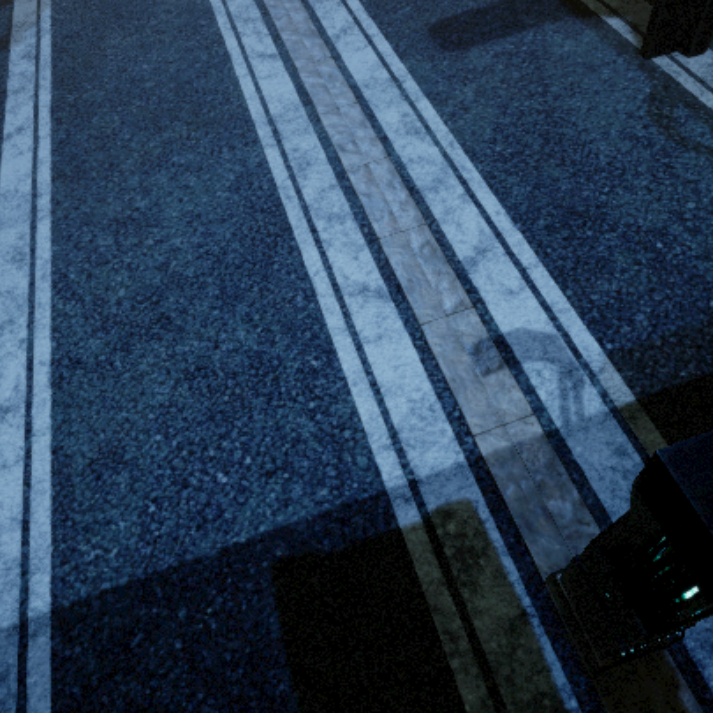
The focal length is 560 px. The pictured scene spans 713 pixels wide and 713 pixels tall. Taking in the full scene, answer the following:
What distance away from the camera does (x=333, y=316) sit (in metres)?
5.65

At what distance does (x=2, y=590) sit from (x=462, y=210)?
220 inches

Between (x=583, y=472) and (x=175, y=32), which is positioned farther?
(x=175, y=32)

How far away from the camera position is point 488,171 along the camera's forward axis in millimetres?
6484

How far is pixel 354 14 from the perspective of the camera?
29.0ft

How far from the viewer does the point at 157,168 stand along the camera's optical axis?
740 cm

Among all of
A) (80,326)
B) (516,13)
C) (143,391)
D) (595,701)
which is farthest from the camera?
(516,13)

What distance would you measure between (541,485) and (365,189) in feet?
12.8

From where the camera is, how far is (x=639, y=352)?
4.94 m

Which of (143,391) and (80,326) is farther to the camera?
(80,326)

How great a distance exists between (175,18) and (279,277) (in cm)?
643

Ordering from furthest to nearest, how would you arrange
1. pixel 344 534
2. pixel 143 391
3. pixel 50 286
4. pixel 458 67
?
pixel 458 67 > pixel 50 286 > pixel 143 391 > pixel 344 534

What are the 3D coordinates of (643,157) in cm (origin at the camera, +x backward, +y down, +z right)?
(-626, -221, 319)

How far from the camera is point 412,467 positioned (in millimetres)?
4658

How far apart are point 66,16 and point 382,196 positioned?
7.91m

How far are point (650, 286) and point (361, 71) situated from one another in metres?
5.08

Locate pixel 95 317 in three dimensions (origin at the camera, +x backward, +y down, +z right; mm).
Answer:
(-6098, -412, -2798)

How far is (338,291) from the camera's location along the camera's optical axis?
582 cm

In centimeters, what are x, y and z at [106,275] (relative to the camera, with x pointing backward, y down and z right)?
(-643, -91, -283)

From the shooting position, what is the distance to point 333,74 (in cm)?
798

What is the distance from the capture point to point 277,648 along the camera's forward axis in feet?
13.3

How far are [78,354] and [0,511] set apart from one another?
1.65 m
